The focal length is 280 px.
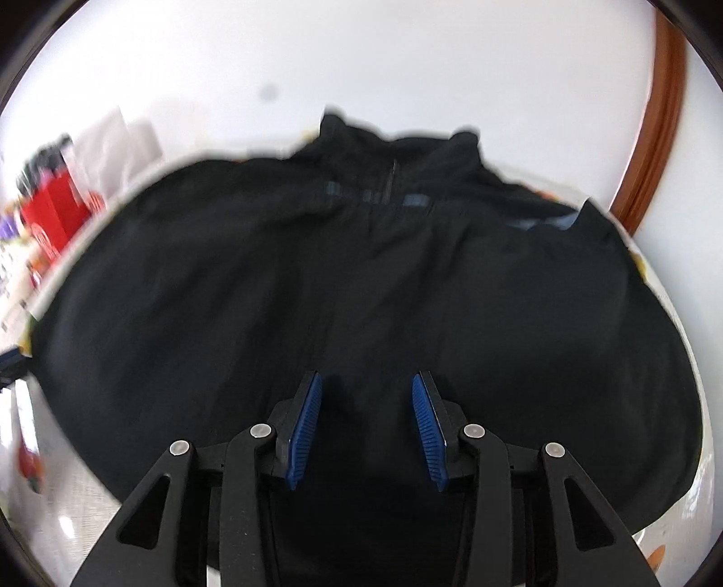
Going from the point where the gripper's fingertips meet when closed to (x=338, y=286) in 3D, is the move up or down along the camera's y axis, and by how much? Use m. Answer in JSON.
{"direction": "up", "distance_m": 0.049}

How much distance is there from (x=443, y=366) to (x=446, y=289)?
0.050 m

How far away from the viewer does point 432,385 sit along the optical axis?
0.101 meters

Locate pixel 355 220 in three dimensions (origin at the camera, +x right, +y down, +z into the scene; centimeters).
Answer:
(-0.8, -6.5, 19.9)

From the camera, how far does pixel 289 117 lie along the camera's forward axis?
0.332m

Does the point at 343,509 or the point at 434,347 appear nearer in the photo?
the point at 343,509

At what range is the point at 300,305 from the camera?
5.87 inches

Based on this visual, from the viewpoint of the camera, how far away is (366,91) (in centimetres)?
29.9

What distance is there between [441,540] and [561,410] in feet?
0.297

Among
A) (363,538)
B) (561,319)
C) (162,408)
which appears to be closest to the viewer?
(363,538)

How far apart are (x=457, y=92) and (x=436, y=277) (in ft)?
1.028

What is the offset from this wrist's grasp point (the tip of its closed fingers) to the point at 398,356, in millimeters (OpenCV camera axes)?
(14, -13, 4)

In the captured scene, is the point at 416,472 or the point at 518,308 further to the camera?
the point at 518,308

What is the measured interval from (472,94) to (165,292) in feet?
1.376

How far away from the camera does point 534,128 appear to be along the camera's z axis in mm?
295

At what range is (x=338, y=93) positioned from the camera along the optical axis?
0.302 m

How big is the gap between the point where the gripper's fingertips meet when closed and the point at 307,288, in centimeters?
6.5

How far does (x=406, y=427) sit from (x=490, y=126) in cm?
40.9

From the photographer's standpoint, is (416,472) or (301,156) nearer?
(416,472)

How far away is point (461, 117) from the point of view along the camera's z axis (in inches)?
12.25

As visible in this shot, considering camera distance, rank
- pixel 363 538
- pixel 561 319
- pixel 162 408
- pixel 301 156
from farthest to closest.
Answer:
1. pixel 301 156
2. pixel 561 319
3. pixel 162 408
4. pixel 363 538

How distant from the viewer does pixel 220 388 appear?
0.370 feet

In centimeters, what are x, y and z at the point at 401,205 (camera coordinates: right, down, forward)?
(2.8, -8.4, 21.7)

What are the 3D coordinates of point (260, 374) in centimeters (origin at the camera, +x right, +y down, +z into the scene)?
(-5.1, 3.2, 12.2)

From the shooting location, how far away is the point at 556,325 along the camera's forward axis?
142mm

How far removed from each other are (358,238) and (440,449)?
14.9 centimetres

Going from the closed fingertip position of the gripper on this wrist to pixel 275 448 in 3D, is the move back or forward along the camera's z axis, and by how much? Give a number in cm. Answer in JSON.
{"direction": "back", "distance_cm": 5.8}
